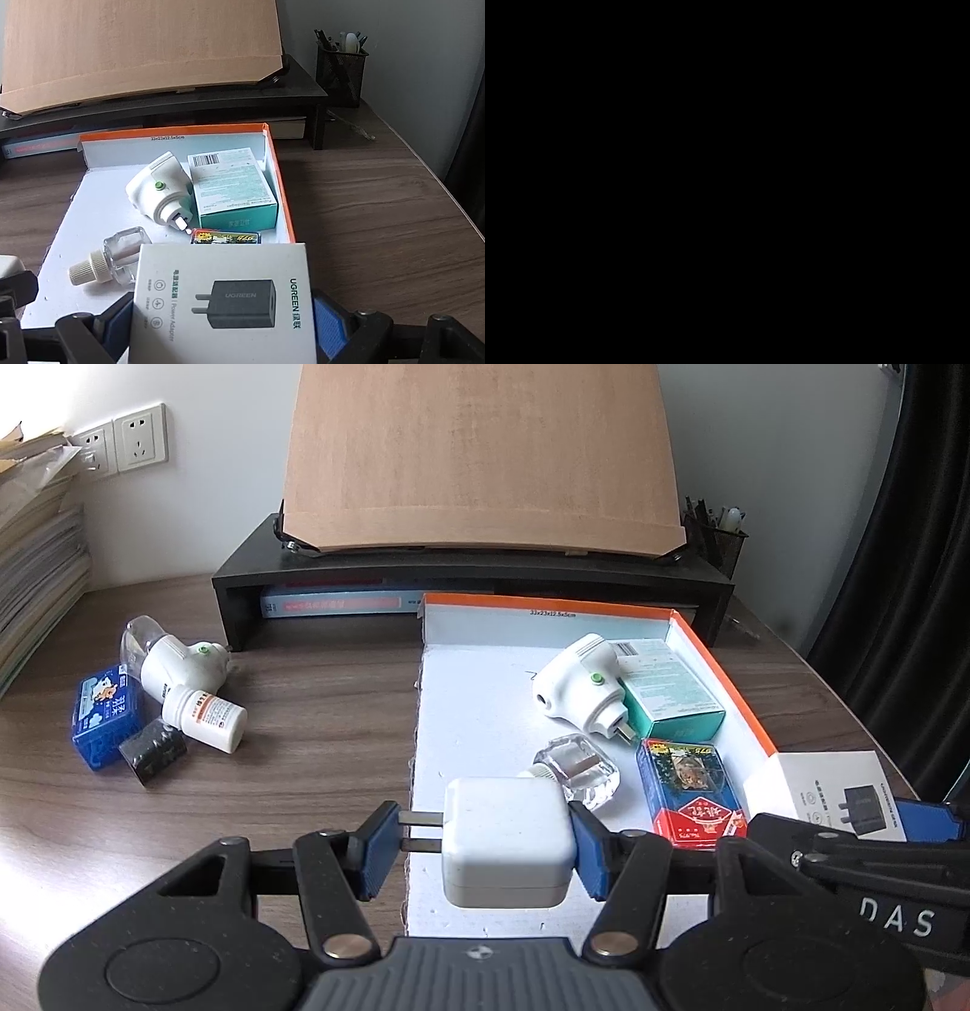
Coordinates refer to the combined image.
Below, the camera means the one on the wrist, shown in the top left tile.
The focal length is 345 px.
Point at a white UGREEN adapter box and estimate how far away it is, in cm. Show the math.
Position in the image: (224, 314)
Endpoints: (133, 312), (312, 312)
Span in the image = 312 − 133 = 179 px
Real span ≈ 6.7 cm
Distance from the camera = focal length × real span / span in the image = 345 × 6.7 / 179 = 12.9 cm
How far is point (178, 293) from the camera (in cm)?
12.8
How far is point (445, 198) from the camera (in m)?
0.35
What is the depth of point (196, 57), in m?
0.40
